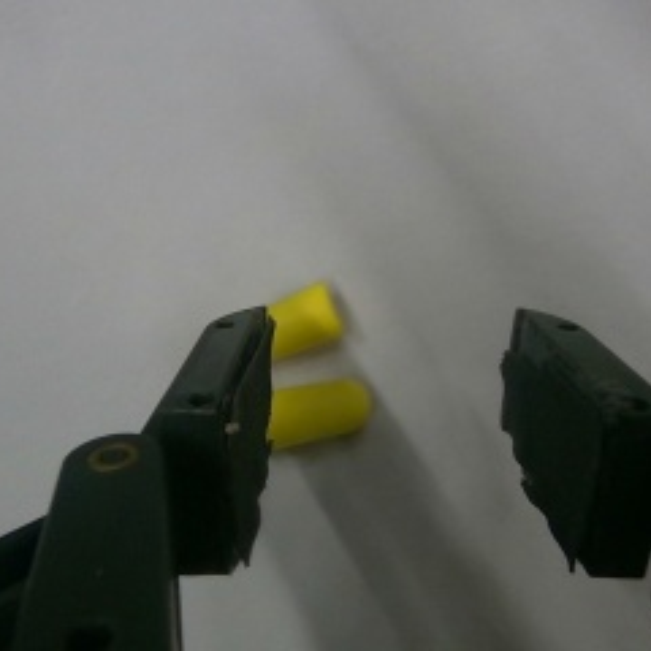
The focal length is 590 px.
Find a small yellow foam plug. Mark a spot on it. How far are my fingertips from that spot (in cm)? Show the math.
Where the fingertips would meet: at (376, 359), depth ≈ 11.2 cm
Small yellow foam plug: at (321, 410), depth ≈ 11.7 cm
Ahead = object depth − fingertip depth = 11.7 − 11.2 = 0.5 cm
Right of the fingertips ≈ -1.0 cm
Down from the fingertips ≈ 1.0 cm
Distance = √(ahead² + right² + down²) = √(0.5² + (-1.0)² + 1.0²) = 1.5 cm
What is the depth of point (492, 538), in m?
0.117
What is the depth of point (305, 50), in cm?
15.1
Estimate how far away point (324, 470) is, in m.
0.123
